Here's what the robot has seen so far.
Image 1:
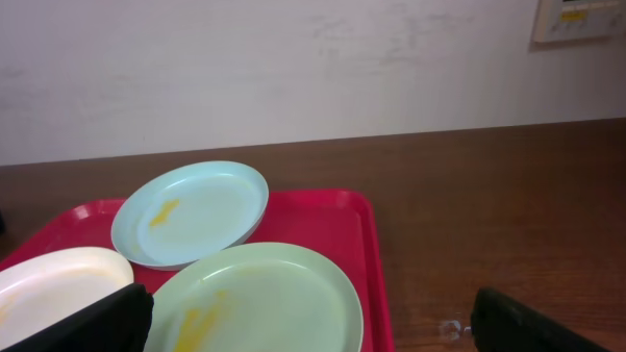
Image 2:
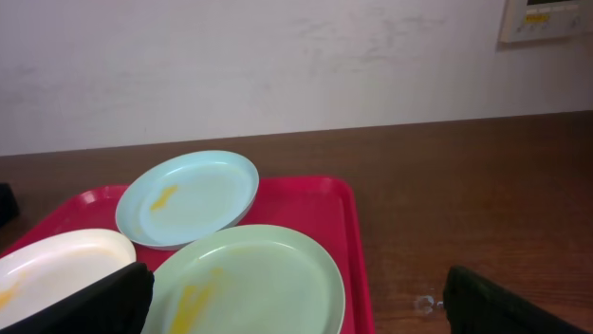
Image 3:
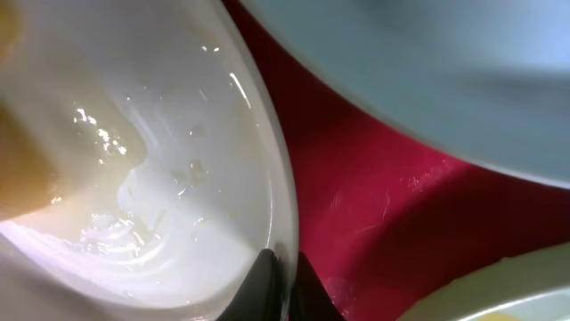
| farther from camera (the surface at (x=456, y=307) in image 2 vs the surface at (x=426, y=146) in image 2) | The surface at (x=426, y=146) in image 2 |
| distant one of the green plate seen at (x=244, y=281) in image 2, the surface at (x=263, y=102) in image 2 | The surface at (x=263, y=102) in image 2 |
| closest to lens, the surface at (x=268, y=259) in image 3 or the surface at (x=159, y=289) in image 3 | The surface at (x=268, y=259) in image 3 |
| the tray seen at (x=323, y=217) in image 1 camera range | 0.42 metres |
